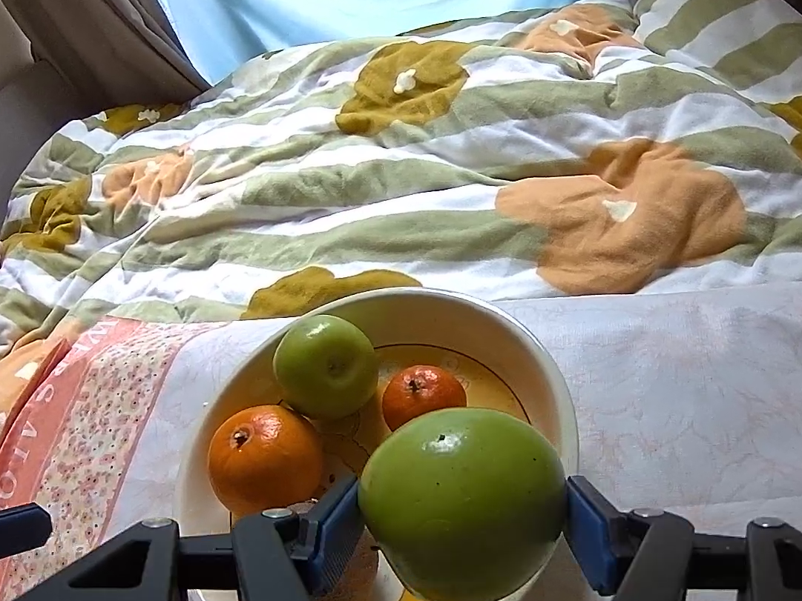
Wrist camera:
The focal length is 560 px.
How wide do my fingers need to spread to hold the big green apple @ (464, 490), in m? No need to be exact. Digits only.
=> 0.05
